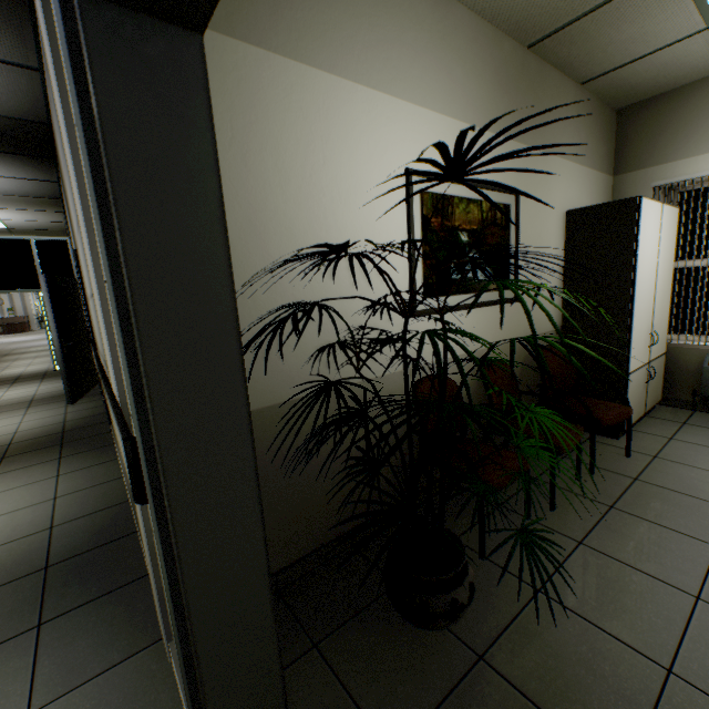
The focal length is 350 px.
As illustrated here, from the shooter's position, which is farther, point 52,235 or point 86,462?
point 52,235

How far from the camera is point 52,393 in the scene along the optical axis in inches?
260

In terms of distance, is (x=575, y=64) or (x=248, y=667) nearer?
(x=248, y=667)

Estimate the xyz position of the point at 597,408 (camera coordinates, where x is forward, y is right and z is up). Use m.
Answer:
(2.88, 1.97, -0.44)

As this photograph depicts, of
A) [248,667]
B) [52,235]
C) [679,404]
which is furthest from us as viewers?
[52,235]

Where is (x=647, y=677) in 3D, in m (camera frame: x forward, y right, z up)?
(1.36, 1.13, -1.24)

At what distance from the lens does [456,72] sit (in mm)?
2324

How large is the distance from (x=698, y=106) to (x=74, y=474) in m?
6.97

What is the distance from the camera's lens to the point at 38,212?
6.43 meters

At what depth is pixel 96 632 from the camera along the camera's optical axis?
171 cm

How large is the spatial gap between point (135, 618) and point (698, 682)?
2430 millimetres

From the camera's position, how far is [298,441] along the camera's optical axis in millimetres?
1881

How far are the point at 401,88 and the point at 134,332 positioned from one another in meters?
2.13

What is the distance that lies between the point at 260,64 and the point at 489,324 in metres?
2.23

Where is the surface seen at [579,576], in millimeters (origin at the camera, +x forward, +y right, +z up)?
(1839, 1169, -1152)

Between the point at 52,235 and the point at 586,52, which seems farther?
the point at 52,235

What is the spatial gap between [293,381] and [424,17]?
2285 millimetres

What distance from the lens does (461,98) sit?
7.80 feet

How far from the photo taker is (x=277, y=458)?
181 cm

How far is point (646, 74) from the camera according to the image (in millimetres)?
3258

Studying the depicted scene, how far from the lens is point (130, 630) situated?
1707 mm

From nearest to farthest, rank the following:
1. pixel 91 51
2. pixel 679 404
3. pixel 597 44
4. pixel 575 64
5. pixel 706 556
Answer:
pixel 91 51
pixel 706 556
pixel 597 44
pixel 575 64
pixel 679 404

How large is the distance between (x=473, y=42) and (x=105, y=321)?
2.84 metres
